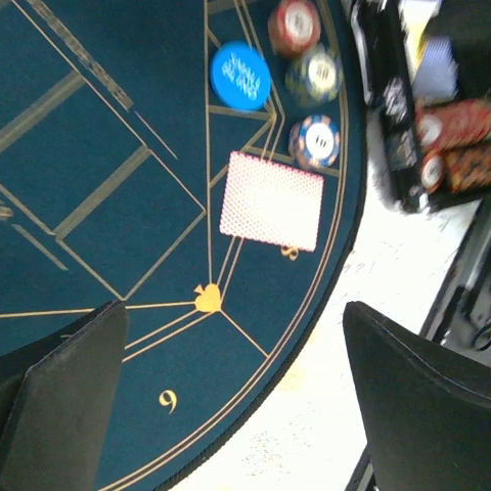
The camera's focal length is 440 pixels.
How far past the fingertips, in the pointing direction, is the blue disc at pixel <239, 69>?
24.0 centimeters

